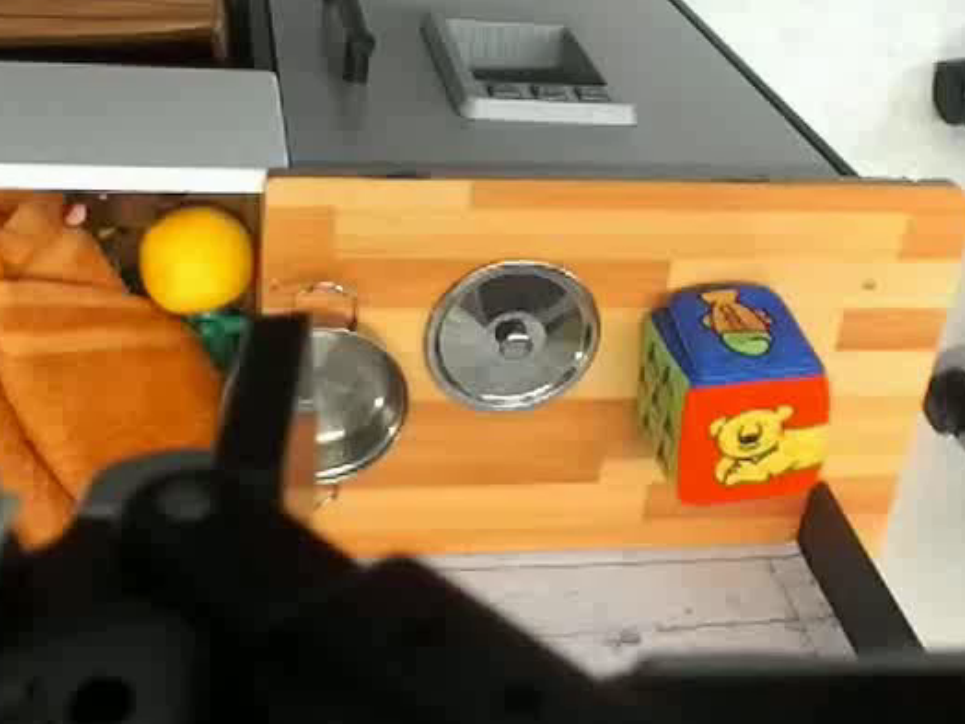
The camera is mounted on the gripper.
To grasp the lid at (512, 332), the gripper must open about 9.3 centimetres.
